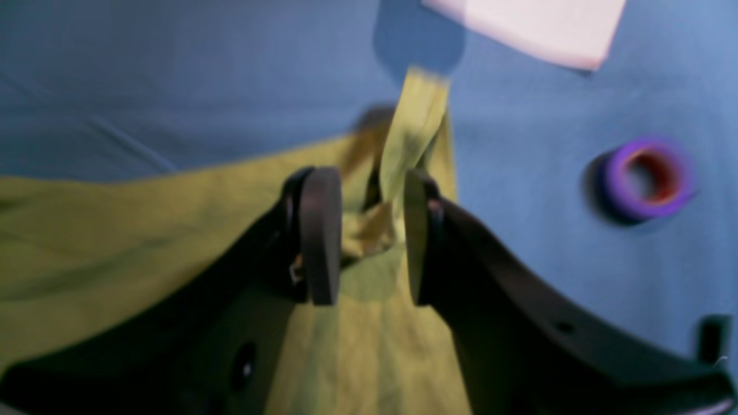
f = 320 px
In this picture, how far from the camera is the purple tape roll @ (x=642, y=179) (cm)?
20.8

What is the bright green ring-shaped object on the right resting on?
The ring-shaped object is purple, not green, and it rests on a blue surface.

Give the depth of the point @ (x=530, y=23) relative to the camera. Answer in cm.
22.6

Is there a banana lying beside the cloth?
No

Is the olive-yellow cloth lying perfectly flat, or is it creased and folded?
Creased and folded

